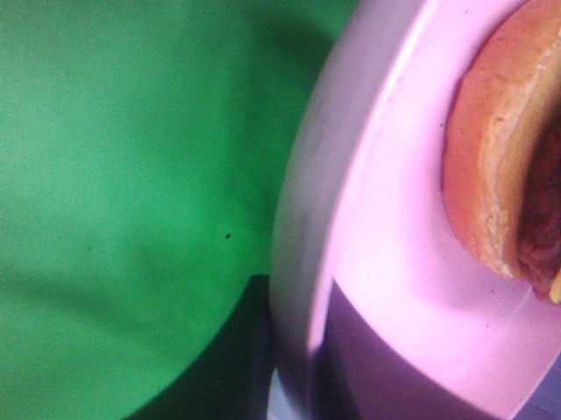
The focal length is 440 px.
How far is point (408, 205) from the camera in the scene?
15.3 cm

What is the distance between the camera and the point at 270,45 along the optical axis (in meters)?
0.206

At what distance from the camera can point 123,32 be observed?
160 millimetres

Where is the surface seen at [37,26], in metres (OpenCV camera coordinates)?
(-0.078, -0.054, 0.142)

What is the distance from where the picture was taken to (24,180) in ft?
0.492

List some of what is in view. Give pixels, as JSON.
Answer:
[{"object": "orange-brown bottom bun", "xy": [491, 157]}]

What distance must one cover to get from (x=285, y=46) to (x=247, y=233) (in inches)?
3.73

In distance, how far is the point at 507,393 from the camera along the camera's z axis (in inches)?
7.77

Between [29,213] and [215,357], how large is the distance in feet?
0.362

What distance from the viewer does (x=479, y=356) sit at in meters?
0.200

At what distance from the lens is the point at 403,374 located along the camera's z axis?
7.6cm

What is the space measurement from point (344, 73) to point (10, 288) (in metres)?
0.139

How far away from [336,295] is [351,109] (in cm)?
4.7

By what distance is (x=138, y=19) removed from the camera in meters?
0.162

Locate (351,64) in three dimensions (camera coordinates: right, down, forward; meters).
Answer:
(0.014, -0.026, 0.089)

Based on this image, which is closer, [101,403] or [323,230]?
[323,230]

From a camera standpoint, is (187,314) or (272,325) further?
(187,314)
